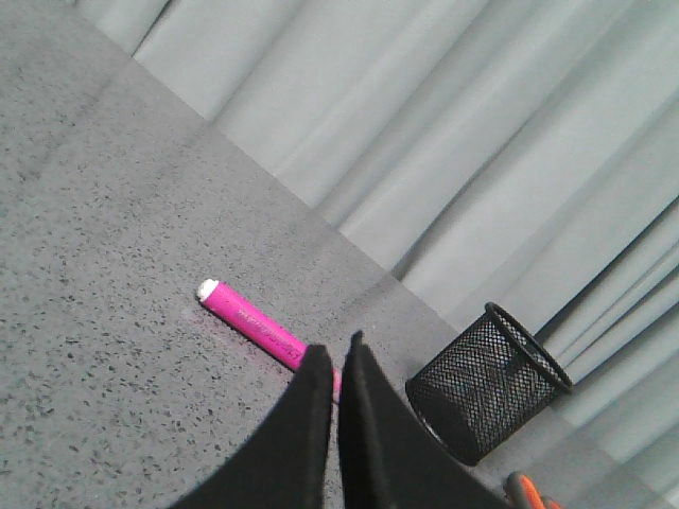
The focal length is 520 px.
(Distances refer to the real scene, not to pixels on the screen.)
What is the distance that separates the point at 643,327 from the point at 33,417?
799 millimetres

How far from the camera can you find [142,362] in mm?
233

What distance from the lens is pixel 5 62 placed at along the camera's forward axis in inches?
13.83

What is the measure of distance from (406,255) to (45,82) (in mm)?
461

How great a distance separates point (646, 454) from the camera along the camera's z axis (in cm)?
84.9

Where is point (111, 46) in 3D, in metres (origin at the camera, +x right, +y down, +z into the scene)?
(-0.235, -0.193, 0.544)

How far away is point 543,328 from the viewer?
30.42 inches

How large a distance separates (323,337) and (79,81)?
0.28 meters

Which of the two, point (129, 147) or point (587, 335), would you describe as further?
point (587, 335)

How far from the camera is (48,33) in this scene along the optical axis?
44.7 cm

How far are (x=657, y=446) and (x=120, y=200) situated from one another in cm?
90.2

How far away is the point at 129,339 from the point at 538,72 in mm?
541

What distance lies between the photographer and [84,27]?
0.53 m

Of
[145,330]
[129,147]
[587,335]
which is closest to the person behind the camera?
[145,330]

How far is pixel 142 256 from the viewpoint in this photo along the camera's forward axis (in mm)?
296

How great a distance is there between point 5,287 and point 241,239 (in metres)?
0.21

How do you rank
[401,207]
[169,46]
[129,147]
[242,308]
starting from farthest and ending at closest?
[401,207] > [169,46] > [129,147] > [242,308]

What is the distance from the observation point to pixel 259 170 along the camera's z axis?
600 millimetres

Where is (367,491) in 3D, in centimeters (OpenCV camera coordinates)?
(0.4, 3.4, 6.9)

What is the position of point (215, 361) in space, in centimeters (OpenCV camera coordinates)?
(-6.4, 6.6, 27.1)

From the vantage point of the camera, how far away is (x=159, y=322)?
26.2 cm

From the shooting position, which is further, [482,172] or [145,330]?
[482,172]

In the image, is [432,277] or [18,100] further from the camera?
[432,277]
